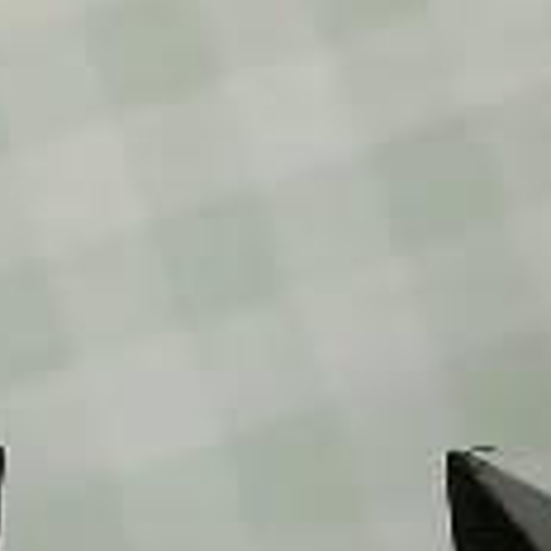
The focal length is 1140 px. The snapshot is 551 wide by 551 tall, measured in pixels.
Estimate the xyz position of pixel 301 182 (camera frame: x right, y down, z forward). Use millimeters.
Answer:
(9, -32, 392)

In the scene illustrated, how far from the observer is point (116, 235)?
0.389 metres

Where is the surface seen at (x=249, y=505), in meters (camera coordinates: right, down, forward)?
(-0.009, 0.077, 0.378)

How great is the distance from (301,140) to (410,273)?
0.193 feet

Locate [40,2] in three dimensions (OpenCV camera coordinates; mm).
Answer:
(-82, -95, 399)

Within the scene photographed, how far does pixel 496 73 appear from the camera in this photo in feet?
1.307

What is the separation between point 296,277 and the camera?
15.28 inches

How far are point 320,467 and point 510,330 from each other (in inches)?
3.12

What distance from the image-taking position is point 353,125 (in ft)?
1.296

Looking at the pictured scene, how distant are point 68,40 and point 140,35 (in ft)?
0.081

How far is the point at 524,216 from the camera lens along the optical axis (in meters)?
0.392

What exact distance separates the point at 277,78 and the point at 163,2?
4.8cm

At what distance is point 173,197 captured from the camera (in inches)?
15.38

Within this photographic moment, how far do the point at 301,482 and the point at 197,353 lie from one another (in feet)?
0.182

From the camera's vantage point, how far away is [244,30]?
399 mm

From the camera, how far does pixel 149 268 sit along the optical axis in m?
0.388

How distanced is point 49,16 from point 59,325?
4.26 inches

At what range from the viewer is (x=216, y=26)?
0.399 meters
